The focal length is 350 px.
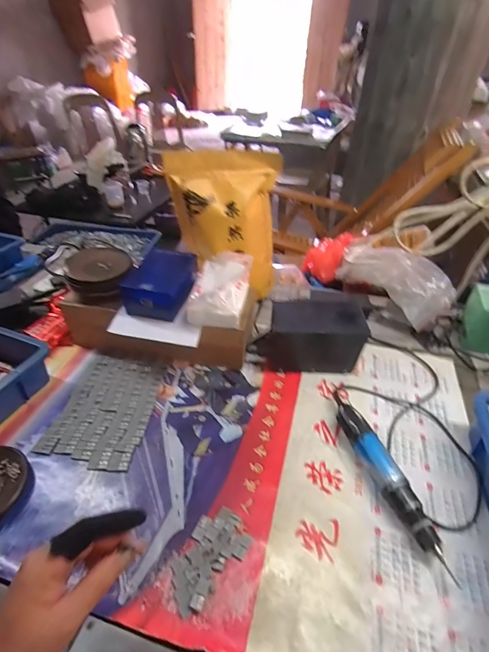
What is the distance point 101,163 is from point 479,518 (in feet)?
6.08

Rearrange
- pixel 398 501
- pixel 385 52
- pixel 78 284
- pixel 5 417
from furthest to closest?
1. pixel 385 52
2. pixel 78 284
3. pixel 5 417
4. pixel 398 501

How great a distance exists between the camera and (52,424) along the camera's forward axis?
21.90 inches

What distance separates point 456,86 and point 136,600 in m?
1.99

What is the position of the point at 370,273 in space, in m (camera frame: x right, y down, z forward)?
(0.295, -0.124, 0.830)

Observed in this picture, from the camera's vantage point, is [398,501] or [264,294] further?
[264,294]

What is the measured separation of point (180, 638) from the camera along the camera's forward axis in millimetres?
352

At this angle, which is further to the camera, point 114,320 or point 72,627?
point 114,320

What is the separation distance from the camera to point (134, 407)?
58.4 cm

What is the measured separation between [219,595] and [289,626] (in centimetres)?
7.8

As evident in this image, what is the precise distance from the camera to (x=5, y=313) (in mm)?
738

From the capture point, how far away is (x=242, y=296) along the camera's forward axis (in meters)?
0.62

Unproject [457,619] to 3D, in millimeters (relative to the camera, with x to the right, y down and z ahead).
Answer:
(228, 313, 377)

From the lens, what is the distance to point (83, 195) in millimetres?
1673

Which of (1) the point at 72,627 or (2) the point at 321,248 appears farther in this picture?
(2) the point at 321,248

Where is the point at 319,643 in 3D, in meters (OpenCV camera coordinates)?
(0.075, 0.316, 0.352)

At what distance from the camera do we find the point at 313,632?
35.9cm

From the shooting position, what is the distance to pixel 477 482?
493 mm

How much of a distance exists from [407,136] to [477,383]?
1.40m

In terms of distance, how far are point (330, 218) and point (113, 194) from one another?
1.56 metres

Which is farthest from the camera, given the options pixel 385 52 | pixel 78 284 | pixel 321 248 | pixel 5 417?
pixel 385 52

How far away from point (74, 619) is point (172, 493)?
0.21 metres

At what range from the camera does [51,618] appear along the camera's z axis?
0.26 m
